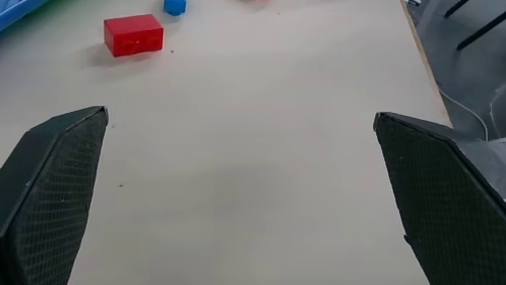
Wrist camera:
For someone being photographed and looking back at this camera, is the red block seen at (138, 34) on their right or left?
Right
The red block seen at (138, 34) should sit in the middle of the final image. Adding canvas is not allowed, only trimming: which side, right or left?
Right
